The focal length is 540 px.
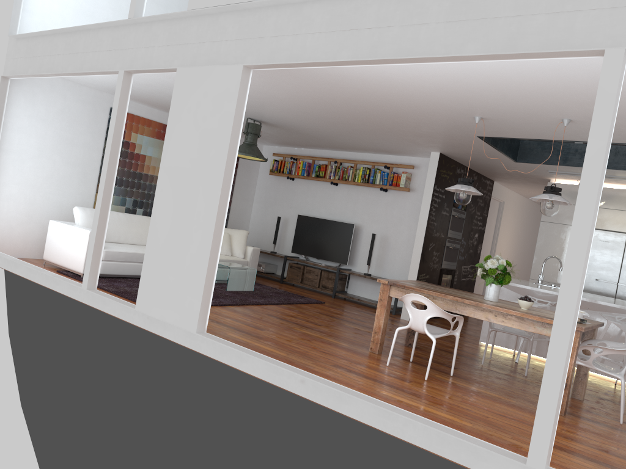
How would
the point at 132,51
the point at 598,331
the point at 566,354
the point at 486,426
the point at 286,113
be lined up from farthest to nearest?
the point at 286,113 → the point at 598,331 → the point at 132,51 → the point at 486,426 → the point at 566,354

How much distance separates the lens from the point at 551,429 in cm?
264

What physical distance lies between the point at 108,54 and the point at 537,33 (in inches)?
164

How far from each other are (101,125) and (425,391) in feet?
20.0

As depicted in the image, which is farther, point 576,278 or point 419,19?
point 419,19

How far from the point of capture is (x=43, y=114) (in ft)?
23.8

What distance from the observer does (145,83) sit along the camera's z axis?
22.1ft

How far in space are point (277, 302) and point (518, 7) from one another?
200 inches

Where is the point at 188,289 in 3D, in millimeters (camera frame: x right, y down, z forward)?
(-981, 436, 4273)

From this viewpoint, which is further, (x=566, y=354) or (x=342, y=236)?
(x=342, y=236)

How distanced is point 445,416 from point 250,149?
504cm

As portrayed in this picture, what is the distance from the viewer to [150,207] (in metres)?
8.83

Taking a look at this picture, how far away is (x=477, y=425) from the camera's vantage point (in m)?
3.70

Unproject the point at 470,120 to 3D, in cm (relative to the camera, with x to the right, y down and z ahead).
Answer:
(164, -119, 564)

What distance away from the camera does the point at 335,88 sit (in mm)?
5309

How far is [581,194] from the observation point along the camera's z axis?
2.66m

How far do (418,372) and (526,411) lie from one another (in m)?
0.97

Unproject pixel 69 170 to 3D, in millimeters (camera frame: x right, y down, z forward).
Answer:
(-3441, -913, 7676)

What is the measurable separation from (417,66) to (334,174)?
5.27 m

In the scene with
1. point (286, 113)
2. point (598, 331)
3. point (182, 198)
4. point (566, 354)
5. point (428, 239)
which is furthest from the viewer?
point (428, 239)

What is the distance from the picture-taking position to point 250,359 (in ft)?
13.0

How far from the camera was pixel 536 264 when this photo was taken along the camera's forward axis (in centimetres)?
842
